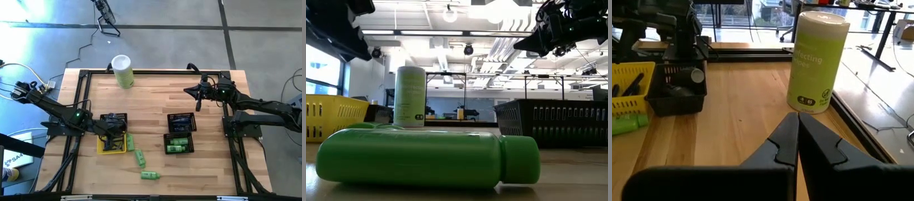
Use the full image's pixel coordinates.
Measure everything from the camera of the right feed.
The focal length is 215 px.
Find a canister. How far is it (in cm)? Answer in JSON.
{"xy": [817, 63], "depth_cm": 43.6}
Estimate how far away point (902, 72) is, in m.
2.919
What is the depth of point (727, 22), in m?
3.557
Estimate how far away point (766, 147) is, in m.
0.067
